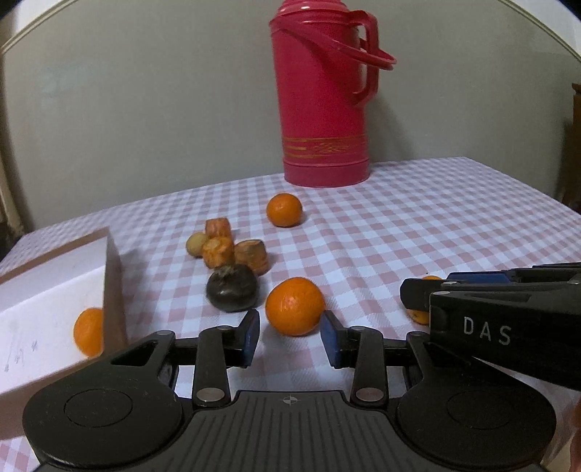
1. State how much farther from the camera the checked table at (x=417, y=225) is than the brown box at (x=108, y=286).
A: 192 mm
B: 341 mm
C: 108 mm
C
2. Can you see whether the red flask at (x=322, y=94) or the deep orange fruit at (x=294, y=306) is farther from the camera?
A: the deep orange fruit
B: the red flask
B
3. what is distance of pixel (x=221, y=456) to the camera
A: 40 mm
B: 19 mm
A
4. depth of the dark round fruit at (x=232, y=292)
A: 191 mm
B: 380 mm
A
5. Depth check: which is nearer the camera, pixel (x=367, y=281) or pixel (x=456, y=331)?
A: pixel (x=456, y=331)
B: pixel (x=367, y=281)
A
